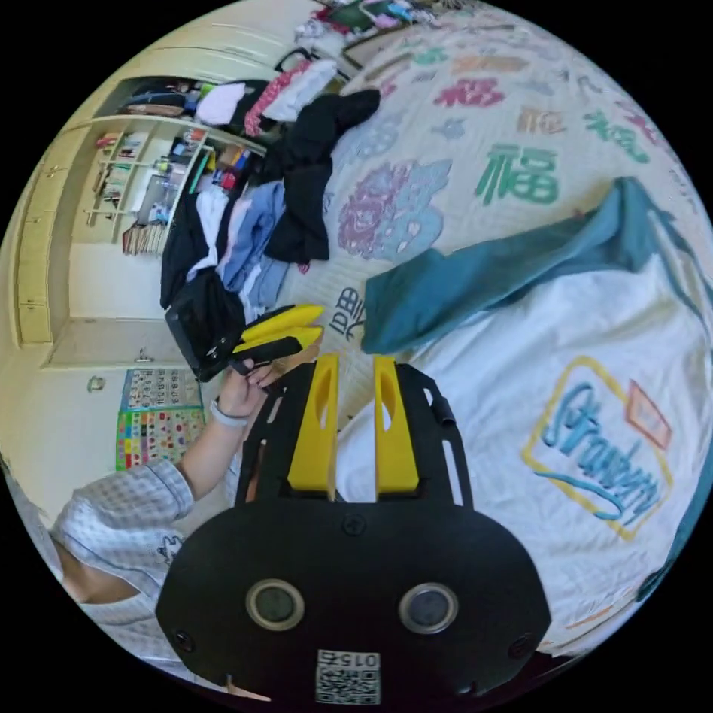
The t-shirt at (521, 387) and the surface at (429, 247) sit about 0.20 m from each other.
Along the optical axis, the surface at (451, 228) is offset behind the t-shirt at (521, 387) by 0.06 m.
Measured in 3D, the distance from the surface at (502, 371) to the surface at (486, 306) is 0.06 m.
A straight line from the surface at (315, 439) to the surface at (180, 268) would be 0.51 m long.
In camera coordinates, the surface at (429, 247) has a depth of 0.24 m.
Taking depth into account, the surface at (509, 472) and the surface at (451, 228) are 0.29 m apart.
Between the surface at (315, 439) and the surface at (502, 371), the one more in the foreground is the surface at (315, 439).
